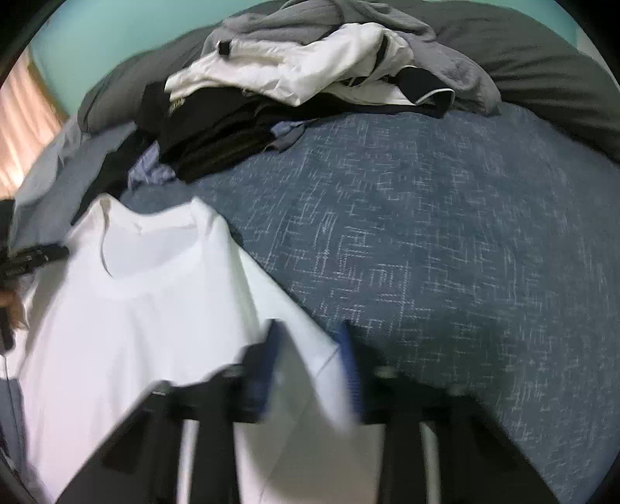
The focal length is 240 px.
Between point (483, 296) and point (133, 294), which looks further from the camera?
point (133, 294)

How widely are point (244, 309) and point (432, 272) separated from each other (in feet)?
0.373

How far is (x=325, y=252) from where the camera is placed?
153 mm

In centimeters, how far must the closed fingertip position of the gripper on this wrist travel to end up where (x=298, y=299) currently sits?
2.2

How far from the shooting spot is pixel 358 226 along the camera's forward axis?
15.9 centimetres

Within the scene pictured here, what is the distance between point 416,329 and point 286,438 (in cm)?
8.9

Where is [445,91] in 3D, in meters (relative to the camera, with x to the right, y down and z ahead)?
(0.171, -0.222, 0.206)

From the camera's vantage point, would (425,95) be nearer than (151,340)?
No

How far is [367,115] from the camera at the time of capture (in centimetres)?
23.7

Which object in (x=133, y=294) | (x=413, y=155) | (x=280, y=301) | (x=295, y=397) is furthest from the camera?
(x=413, y=155)

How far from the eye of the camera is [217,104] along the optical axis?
8.36 inches

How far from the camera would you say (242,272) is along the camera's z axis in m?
0.147

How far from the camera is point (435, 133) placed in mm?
203

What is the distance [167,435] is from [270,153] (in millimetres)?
239

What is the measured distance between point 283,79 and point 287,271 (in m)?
0.197

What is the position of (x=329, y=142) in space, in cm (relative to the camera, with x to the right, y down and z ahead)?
(2.0, -12.4, 21.5)

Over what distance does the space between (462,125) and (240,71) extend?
26.7 centimetres

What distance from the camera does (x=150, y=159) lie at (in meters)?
0.249

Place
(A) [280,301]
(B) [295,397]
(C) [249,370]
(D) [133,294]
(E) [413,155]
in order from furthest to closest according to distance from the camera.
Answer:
(E) [413,155], (D) [133,294], (A) [280,301], (B) [295,397], (C) [249,370]

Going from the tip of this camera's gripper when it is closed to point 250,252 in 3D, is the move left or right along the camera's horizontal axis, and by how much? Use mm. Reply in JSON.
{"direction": "left", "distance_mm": 42}

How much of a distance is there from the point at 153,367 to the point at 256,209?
0.462ft

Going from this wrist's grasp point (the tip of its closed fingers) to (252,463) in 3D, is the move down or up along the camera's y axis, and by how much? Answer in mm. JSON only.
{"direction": "down", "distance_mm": 61}

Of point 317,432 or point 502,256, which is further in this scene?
point 502,256

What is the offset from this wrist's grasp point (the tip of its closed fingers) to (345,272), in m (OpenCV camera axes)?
(0.021, -0.033, 0.015)

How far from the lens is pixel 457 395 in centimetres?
6.2

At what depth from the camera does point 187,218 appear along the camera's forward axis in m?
0.186

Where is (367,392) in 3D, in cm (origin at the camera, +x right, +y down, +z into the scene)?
(1.9, 4.1, 7.0)
